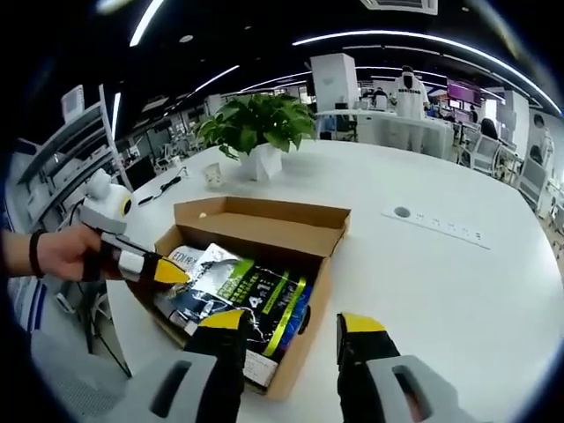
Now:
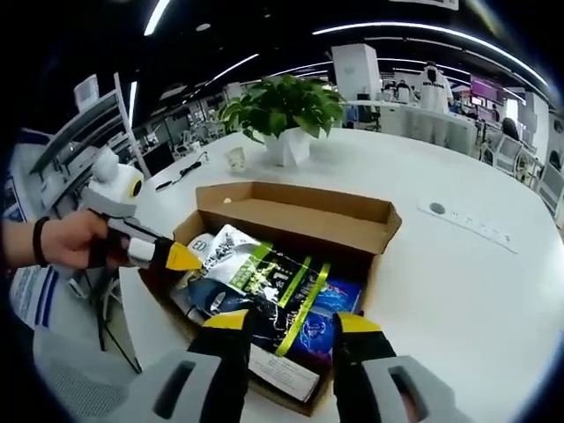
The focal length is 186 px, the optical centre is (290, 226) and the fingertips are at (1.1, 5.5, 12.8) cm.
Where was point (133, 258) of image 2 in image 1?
[124, 270]
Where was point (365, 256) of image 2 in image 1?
[316, 260]
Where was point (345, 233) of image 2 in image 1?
[304, 240]
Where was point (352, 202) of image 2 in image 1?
[313, 211]
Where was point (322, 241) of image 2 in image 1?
[283, 249]
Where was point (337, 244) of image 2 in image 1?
[295, 251]
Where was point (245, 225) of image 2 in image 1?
[219, 237]
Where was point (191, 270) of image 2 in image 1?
[179, 282]
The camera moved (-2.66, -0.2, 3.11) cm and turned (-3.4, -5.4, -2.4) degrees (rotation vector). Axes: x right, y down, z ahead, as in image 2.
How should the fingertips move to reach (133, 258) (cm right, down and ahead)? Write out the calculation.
Same point in image 1: (124, 270)
Lens distortion: too large to triangulate
Depth ≈ 14.7 cm
Right of the camera ≈ -17.1 cm
Down from the camera ≈ 3.5 cm
Offset = (right, down, depth) - fingertips = (-17.1, 3.5, 14.7) - (1.1, 5.5, 12.8) = (-18.2, -2.0, 1.9) cm
Between the fingers? no
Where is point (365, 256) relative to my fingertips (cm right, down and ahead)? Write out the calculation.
Same point in image 1: (316, 260)
Lens distortion: too large to triangulate
Depth ≈ 17.1 cm
Right of the camera ≈ 7.3 cm
Down from the camera ≈ 3.0 cm
Offset = (right, down, depth) - fingertips = (7.3, 3.0, 17.1) - (1.1, 5.5, 12.8) = (6.2, -2.5, 4.3) cm
Between the fingers? no
